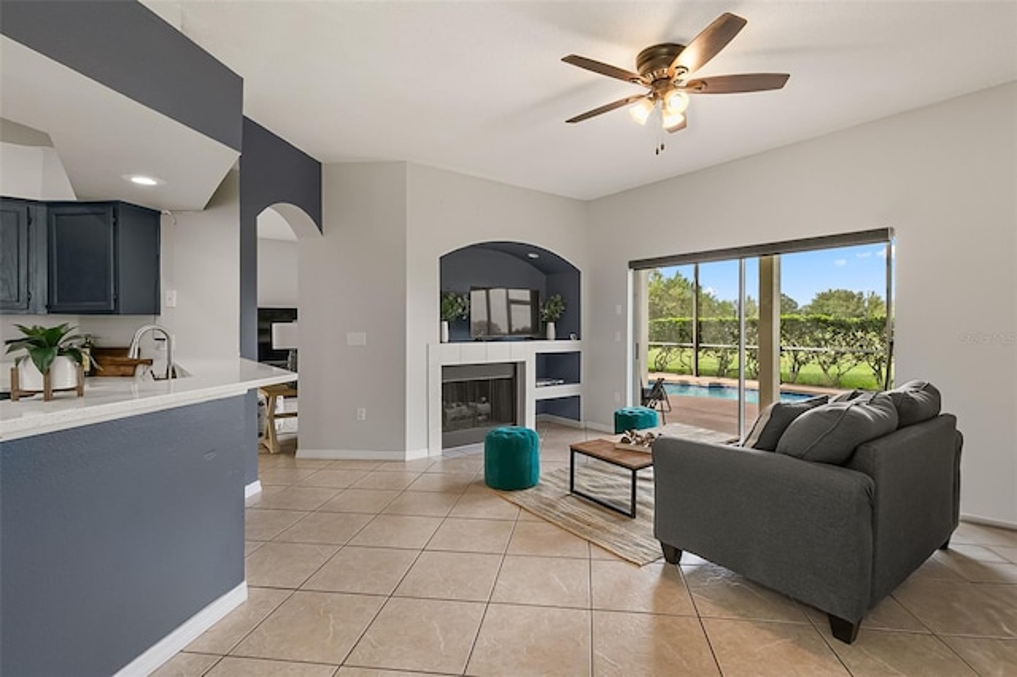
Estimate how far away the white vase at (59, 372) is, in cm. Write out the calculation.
Opposite edges: (19, 375), (77, 372)
True span ≈ 21.9 cm
Apparent span = √((77 - 19)² + (375 - 372)²) = 58 px
Focal length ≈ 470 px
Depth = focal length · true span / apparent span = 470 · 21.9 / 58 = 177.5 cm
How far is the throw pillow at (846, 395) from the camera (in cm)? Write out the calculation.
Opposite edges: (830, 400), (862, 391)
True span ≈ 19.8 cm
Apparent span = √((862 - 830)² + (400 - 391)²) = 33 px
Depth = focal length · true span / apparent span = 470 · 19.8 / 33 = 282.0 cm
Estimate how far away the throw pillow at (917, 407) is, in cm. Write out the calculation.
Opposite edges: (896, 409), (940, 393)
True span ≈ 23.9 cm
Apparent span = √((940 - 896)² + (409 - 393)²) = 47 px
Depth = focal length · true span / apparent span = 470 · 23.9 / 47 = 239.0 cm
